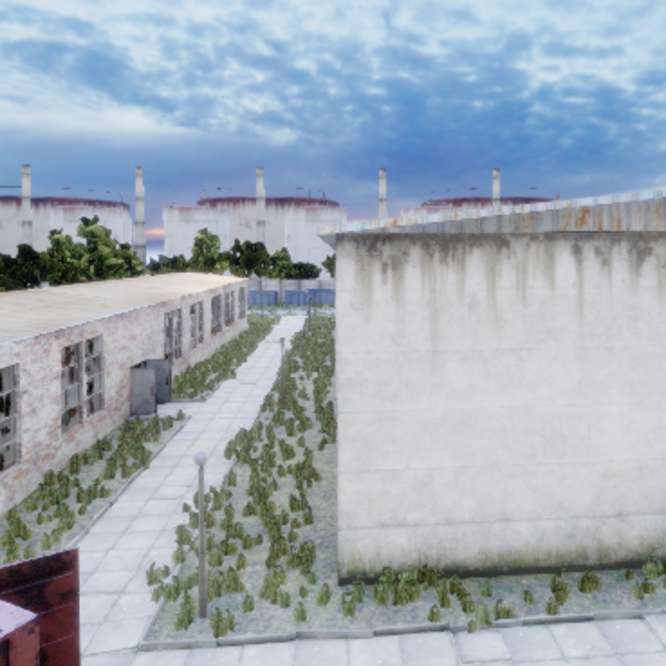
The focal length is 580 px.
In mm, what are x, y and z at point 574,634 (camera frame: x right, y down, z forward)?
(4837, 5884, 11771)

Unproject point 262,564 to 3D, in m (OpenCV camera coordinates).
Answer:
(-1.60, 5.51, 15.15)

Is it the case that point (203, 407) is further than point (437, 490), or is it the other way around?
point (203, 407)

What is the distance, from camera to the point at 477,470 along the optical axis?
535 inches

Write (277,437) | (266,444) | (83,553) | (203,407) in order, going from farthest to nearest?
(203,407)
(277,437)
(266,444)
(83,553)

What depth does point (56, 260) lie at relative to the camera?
5563 centimetres

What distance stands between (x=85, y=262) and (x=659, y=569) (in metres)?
62.1

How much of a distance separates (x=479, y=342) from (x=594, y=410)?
323 centimetres

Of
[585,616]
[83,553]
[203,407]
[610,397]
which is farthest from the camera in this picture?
[203,407]

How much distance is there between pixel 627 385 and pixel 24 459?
17816 millimetres

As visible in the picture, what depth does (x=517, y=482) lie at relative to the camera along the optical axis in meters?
13.6

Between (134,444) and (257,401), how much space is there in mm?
7995

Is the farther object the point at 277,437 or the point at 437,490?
the point at 277,437

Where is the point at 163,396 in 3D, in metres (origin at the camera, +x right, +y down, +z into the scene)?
(-8.40, 3.01, 31.04)

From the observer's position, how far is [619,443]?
13.5m

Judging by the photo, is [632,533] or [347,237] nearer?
[347,237]

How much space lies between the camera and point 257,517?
58.0 ft

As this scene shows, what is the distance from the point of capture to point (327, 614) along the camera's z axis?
13.0m

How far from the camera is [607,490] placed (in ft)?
44.6

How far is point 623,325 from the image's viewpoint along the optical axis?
13.1 metres

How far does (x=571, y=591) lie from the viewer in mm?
12840

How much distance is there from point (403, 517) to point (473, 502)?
166 cm

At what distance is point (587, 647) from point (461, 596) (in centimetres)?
255
